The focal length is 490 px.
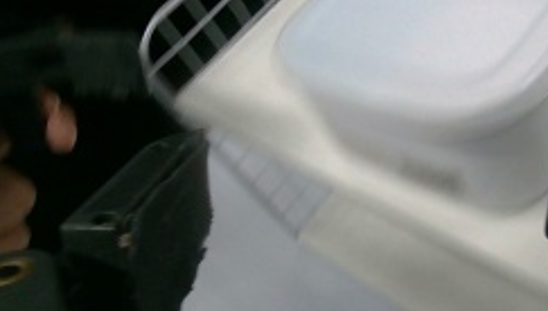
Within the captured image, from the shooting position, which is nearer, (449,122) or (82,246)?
(82,246)

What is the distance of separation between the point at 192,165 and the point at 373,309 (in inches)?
13.46

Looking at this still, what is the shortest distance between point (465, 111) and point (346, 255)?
11.58 inches

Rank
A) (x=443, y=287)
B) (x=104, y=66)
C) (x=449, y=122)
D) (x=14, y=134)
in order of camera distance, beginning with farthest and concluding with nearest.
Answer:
(x=443, y=287) → (x=14, y=134) → (x=104, y=66) → (x=449, y=122)

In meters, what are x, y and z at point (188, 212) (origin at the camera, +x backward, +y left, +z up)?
(-0.086, 0.014, -0.010)

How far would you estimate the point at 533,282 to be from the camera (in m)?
0.157

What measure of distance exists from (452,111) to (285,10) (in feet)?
0.769

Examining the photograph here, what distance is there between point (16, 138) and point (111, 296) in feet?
0.649

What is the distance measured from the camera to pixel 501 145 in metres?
0.152

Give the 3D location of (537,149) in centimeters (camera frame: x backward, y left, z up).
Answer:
(-15.8, -9.0, 0.2)

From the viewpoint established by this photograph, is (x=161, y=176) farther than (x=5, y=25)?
No

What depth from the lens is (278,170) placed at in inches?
21.44

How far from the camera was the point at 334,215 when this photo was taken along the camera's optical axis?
450 millimetres

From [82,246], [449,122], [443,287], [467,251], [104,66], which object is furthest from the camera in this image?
[443,287]

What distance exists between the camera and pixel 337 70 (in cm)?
18.0

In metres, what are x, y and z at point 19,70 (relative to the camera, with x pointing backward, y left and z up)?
(-0.207, 0.101, 0.034)

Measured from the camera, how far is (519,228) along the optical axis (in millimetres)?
168

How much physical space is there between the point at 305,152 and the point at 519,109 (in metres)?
0.124

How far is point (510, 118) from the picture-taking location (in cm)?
14.0

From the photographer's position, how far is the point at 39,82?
8.32 inches

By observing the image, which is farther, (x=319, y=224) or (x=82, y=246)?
(x=319, y=224)

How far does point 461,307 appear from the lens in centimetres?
34.3

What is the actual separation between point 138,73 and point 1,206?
9.9 centimetres
